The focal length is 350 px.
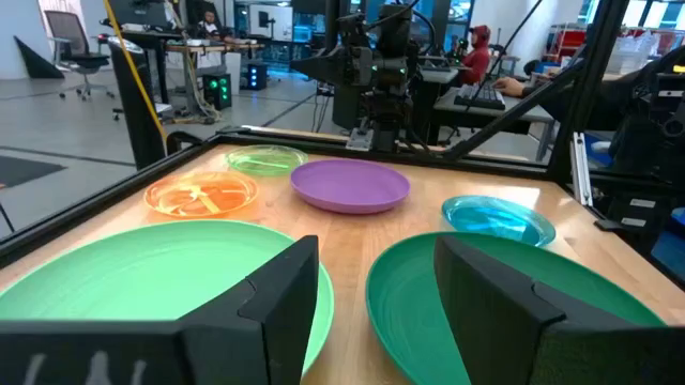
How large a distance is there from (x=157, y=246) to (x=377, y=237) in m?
0.256

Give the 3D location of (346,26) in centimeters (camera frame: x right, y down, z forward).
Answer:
(0.1, -27.9, 56.5)

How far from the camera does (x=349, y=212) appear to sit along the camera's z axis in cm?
50.1

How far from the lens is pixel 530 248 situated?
40.1 centimetres

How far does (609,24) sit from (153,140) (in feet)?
5.001

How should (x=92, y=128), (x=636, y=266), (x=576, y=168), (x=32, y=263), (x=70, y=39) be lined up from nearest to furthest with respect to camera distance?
(x=32, y=263) < (x=636, y=266) < (x=576, y=168) < (x=92, y=128) < (x=70, y=39)

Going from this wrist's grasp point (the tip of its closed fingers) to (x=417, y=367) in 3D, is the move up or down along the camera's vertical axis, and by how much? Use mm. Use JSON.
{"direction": "down", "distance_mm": 115}

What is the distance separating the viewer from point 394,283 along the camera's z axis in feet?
1.156

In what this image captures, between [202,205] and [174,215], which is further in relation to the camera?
[202,205]

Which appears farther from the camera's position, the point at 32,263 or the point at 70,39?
the point at 70,39

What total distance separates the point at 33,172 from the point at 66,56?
12.590ft

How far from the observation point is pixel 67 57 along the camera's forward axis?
5.343 metres

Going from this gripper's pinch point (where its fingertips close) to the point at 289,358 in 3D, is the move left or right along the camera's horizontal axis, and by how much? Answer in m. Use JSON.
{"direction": "left", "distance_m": 0.022}

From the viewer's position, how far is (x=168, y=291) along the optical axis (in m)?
0.318

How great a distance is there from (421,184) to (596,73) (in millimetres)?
380

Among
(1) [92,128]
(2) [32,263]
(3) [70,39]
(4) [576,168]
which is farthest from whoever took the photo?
(3) [70,39]

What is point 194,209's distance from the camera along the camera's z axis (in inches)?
19.17

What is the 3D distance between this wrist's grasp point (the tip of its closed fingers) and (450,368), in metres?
0.214

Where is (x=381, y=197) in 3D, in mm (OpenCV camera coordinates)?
(59, 1, 572)

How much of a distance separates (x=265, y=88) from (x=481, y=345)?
686.6cm

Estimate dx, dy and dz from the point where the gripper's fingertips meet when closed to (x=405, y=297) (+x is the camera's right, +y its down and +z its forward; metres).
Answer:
(0.049, 0.081, 0.233)

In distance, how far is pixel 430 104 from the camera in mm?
1146

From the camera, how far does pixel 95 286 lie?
0.306 metres

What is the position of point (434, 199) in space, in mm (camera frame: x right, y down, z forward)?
(149, 5, 586)

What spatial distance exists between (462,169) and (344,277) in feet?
1.531

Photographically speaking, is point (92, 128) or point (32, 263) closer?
point (32, 263)

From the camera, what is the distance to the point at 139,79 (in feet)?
3.888
